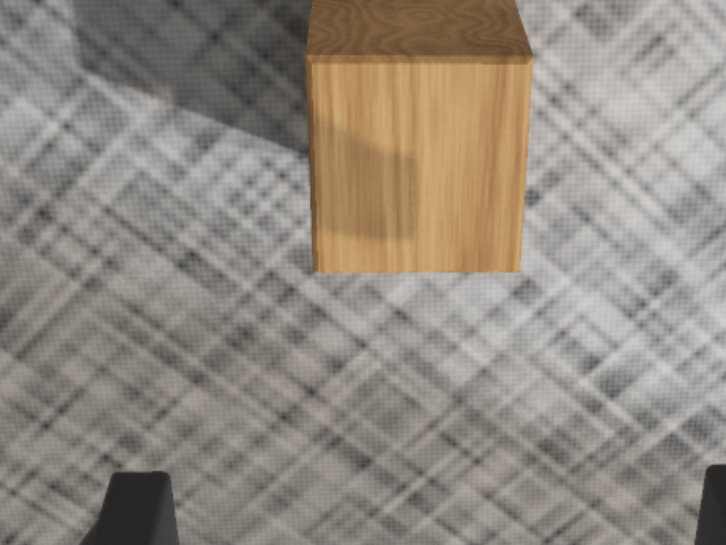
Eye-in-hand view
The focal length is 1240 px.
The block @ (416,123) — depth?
around 189 mm
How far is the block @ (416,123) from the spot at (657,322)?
around 94 mm
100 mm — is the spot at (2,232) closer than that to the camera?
no
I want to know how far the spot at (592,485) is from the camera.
around 280 mm
